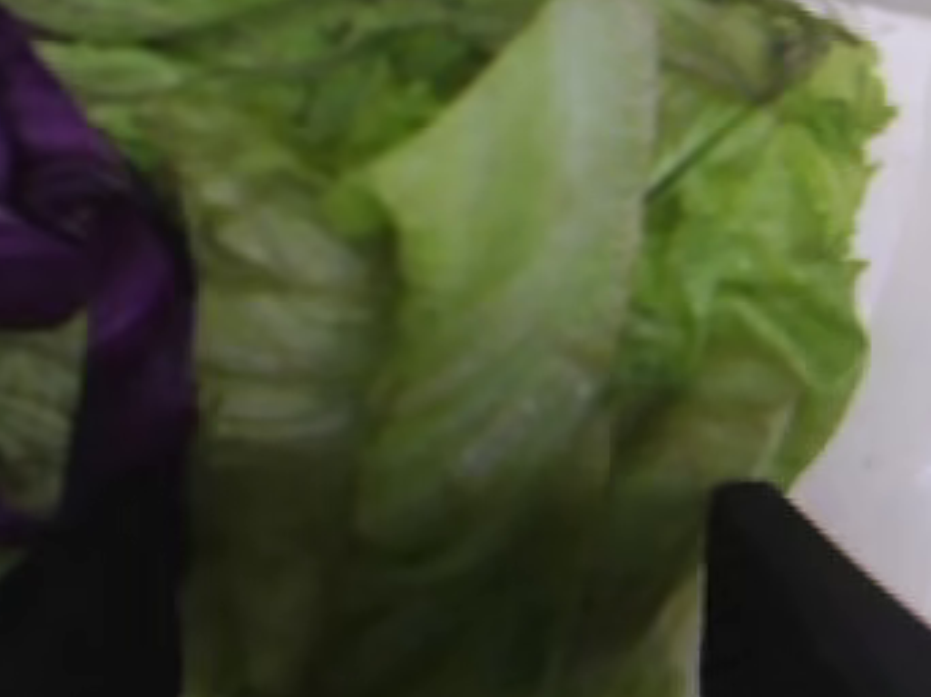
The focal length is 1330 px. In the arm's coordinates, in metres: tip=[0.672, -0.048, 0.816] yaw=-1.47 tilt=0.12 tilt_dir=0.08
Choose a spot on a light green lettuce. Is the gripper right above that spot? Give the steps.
Light green lettuce: at (491, 289)
Where the gripper would land: (440, 577)
Error right in the picture ≈ 0.004 m
Error up in the picture ≈ 0.029 m
Picture right, in the arm's axes = (cos(yaw), sin(yaw)) = (cos(-1.47), sin(-1.47)) = (0.101, -0.995)
Picture up, in the arm's axes = (-sin(yaw), cos(yaw)) = (0.995, 0.101)
Move = error right × picture right + error up × picture up = 0.004 × (0.101, -0.995) + 0.029 × (0.995, 0.101) = (0.029, -0.001) m
Target = tip + move = (0.672, -0.048) + (0.029, -0.001) = (0.701, -0.049) m
Distance to move = √(0.029² + (-0.001)²) = 0.029 m
Lined up (within 0.02 m)? 0.029 ≥ 0.02, so no
